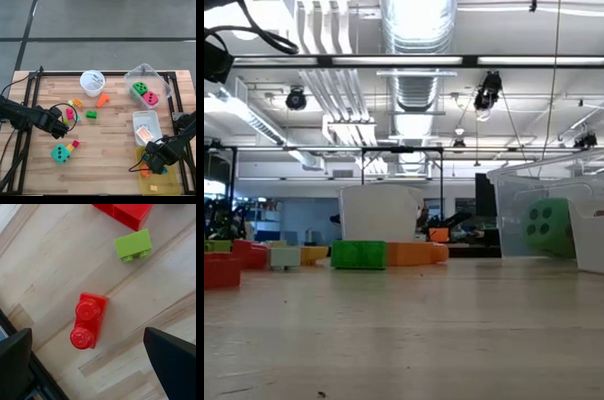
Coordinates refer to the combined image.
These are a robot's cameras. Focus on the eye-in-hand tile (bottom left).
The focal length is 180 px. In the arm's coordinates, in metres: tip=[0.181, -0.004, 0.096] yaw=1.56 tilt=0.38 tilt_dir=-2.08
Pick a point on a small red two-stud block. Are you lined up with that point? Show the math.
Small red two-stud block: at (87, 321)
Spot straight below the gripper: (112, 304)
Offset right in the picture ≈ -0.023 m
Offset up in the picture ≈ -0.017 m
Picture right, in the arm's axes = (cos(yaw), sin(yaw)) = (cos(1.56), sin(1.56)) = (0.011, 1.000)
Picture up, in the arm's axes = (-sin(yaw), cos(yaw)) = (-1.000, 0.011)
Move = offset right × picture right + offset up × picture up = -0.023 × (0.011, 1.000) + (-0.017) × (-1.000, 0.011) = (0.017, -0.023) m
New position = tip + move = (0.181, -0.004) + (0.017, -0.023) = (0.198, -0.027) m
Distance to move = √(0.017² + (-0.023)²) = 0.029 m
Lined up (within 0.02 m)? 0.029 ≥ 0.02, so no
